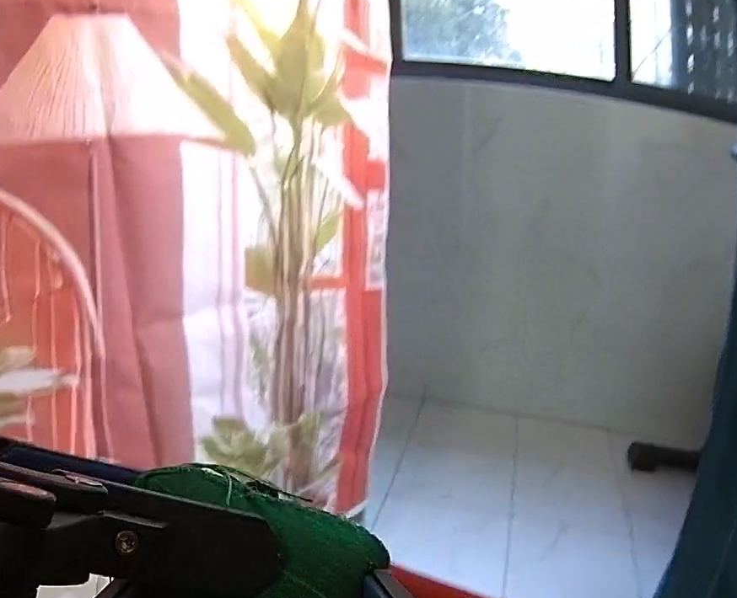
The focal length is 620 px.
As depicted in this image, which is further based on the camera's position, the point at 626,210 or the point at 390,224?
the point at 390,224

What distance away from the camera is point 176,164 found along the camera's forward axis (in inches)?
24.08

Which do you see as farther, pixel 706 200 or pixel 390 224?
pixel 390 224

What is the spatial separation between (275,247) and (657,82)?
155.6 centimetres

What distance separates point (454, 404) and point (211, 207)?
4.821 feet

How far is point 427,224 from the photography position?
193.8cm

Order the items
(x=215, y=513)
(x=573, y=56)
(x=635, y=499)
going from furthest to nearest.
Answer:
(x=573, y=56), (x=635, y=499), (x=215, y=513)

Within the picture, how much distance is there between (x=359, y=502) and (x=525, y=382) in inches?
39.64

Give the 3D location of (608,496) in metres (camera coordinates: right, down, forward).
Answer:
(0.638, 0.473, 1.495)

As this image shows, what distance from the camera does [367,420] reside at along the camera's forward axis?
1.00m

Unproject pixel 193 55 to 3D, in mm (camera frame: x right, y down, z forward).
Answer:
(-167, -260, 604)

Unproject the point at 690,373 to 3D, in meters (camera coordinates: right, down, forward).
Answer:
(0.984, 0.171, 1.731)

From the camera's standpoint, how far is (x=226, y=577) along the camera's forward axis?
11.6cm

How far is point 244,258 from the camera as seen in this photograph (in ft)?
2.37

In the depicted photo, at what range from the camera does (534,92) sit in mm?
1755

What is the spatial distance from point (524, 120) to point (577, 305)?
22.08 inches

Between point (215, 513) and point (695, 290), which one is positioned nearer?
point (215, 513)

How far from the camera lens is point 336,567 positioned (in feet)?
0.41

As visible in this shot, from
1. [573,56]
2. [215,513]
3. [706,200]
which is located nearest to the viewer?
[215,513]

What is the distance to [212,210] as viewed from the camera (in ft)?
2.18

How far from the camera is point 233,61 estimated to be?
25.61 inches

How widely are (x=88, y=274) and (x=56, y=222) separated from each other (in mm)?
63

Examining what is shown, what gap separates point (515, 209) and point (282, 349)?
4.007 ft
